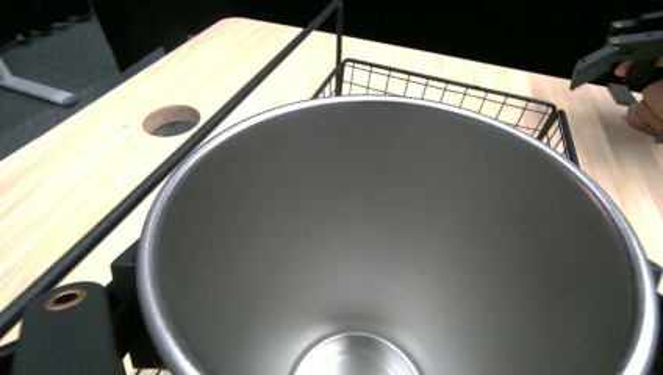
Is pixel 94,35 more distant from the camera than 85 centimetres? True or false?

true

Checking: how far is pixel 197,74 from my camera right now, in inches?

about 14.5 inches

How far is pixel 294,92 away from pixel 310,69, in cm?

about 5.5 centimetres

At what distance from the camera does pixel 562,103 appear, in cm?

about 37.2 centimetres

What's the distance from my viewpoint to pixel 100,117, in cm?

about 30.7 centimetres

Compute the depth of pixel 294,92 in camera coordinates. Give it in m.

about 0.353 metres

